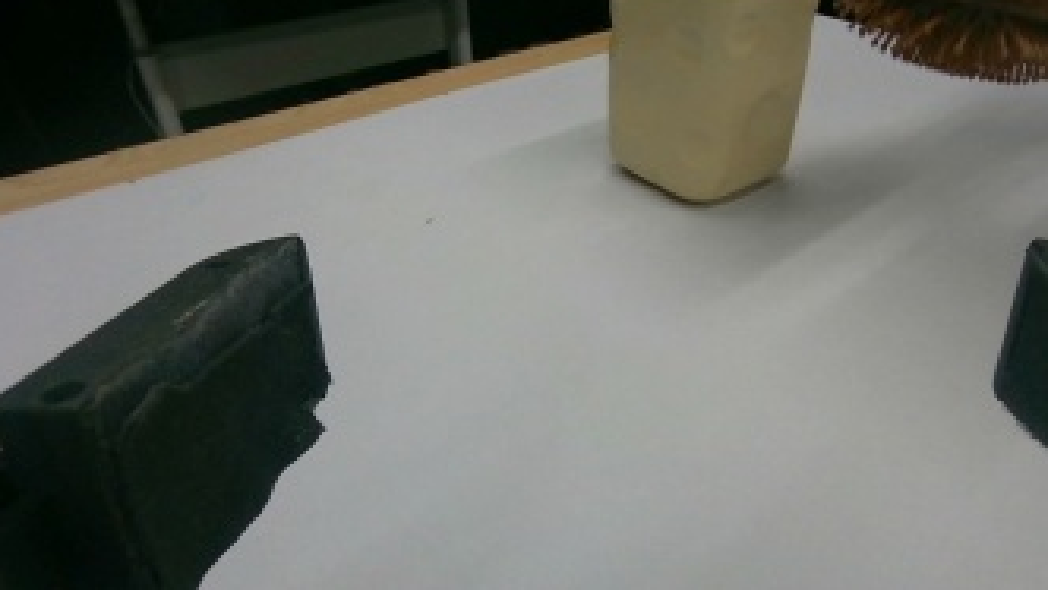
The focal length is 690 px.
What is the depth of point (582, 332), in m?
0.28
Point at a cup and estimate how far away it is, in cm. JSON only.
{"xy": [711, 1], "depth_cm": 29.3}
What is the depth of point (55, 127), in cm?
133.8
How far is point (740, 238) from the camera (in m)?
0.34
